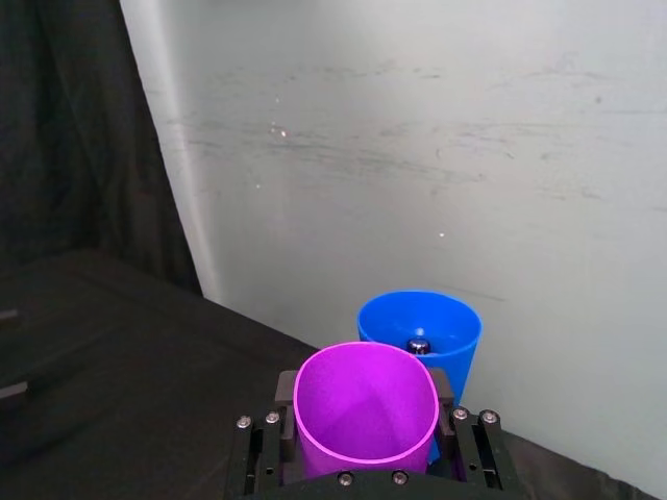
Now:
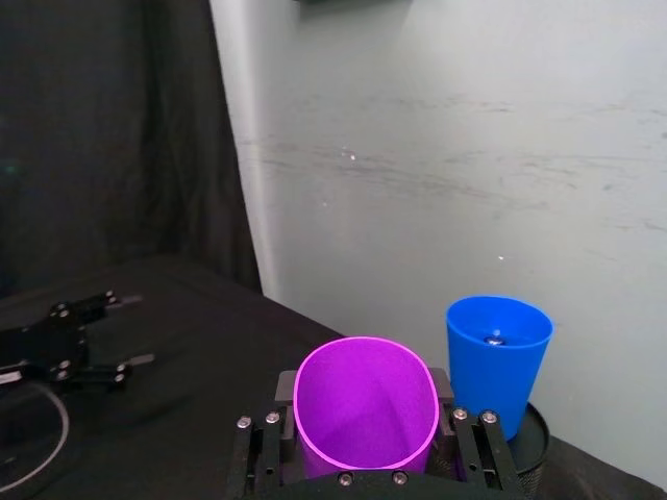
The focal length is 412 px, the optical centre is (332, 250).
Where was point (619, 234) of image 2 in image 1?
[557, 205]
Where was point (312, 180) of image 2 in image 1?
[242, 161]
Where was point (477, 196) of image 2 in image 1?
[414, 171]
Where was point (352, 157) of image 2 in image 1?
[283, 134]
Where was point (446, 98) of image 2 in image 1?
[376, 65]
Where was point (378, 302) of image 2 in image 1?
[321, 288]
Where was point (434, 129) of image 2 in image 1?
[365, 100]
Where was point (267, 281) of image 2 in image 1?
[204, 276]
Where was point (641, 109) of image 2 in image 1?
[574, 72]
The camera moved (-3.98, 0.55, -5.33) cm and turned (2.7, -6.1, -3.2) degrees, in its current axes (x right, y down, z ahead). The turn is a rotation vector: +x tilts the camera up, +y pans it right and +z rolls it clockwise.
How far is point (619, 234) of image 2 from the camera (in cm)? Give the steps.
Match in image 1: (557, 205)
Lens distortion: small
With the camera's turn undone = (557, 205) rotated by (-2.7, 6.1, 3.2) degrees = (619, 237)
Shift in y = 237 - 234 = 3 px, too small to triangulate
Estimated depth ≈ 55.6 cm
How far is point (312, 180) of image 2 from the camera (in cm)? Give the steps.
Match in image 1: (242, 161)
Lens distortion: small
With the camera's turn undone = (242, 161) rotated by (-2.7, 6.1, 3.2) degrees = (292, 179)
Shift in x = 292 - 312 = -20 px
Pixels from centre = 292 - 332 = -40 px
Depth = (focal length × move right - pixels from centre × move ahead) / shift = (412 × (-3.98) - (-40) × (-5.33)) / (-20) = (-1639.76 - 213.2) / (-20) = -1852.96 / (-20) = 92.6 cm
